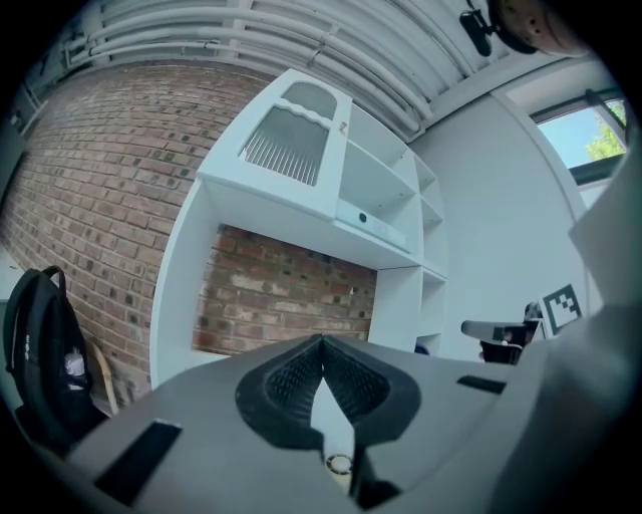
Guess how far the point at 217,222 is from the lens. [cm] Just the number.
43.4
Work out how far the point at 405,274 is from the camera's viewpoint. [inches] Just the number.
22.5
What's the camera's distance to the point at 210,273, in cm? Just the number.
48.5
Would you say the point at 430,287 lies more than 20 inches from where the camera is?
yep
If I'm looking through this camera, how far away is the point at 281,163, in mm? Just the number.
310
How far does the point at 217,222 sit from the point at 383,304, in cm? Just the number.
72.7
